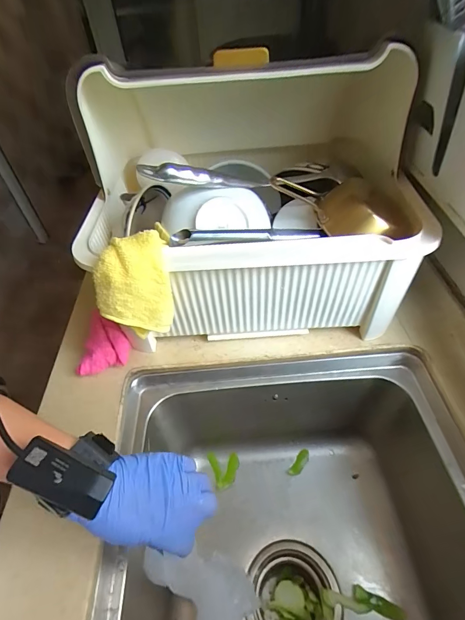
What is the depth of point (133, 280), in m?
0.350
